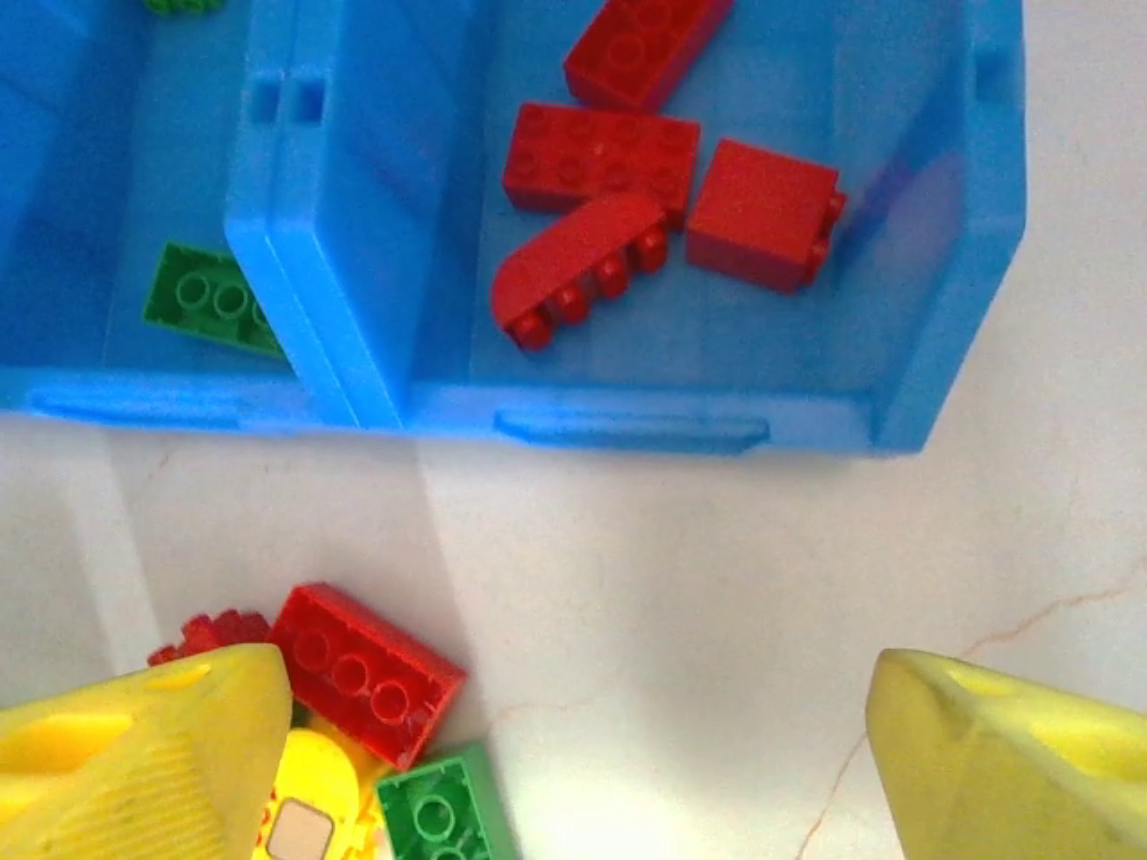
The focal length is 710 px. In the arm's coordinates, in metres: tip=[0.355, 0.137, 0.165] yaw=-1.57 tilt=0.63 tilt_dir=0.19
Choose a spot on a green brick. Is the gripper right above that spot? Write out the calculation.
Green brick: at (443, 810)
Spot straight below the gripper: (636, 596)
Offset right in the image ≈ -0.061 m
Offset up in the image ≈ -0.067 m
Image right, in the arm's axes = (cos(yaw), sin(yaw)) = (cos(-1.57), sin(-1.57)) = (0.001, -1.000)
Image up, in the arm's axes = (-sin(yaw), cos(yaw)) = (1.000, 0.001)
Move = offset right × image right + offset up × image up = -0.061 × (0.001, -1.000) + (-0.067) × (1.000, 0.001) = (-0.067, 0.061) m
Goal = tip + move = (0.355, 0.137) + (-0.067, 0.061) = (0.288, 0.198) m
Length of the move = √((-0.067)² + 0.061²) = 0.091 m
Lined up (within 0.02 m)? 0.091 ≥ 0.02, so no
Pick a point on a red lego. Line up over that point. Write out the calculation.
Red lego: at (771, 206)
Spot straight below the gripper: (636, 596)
Offset right in the image ≈ 0.043 m
Offset up in the image ≈ 0.121 m
Image right, in the arm's axes = (cos(yaw), sin(yaw)) = (cos(-1.57), sin(-1.57)) = (0.001, -1.000)
Image up, in the arm's axes = (-sin(yaw), cos(yaw)) = (1.000, 0.001)
Move = offset right × image right + offset up × image up = 0.043 × (0.001, -1.000) + 0.121 × (1.000, 0.001) = (0.121, -0.043) m
Goal = tip + move = (0.355, 0.137) + (0.121, -0.043) = (0.476, 0.094) m
Length of the move = √(0.121² + (-0.043)²) = 0.128 m
Lined up before the move (within 0.02 m)? 0.128 ≥ 0.02, so no
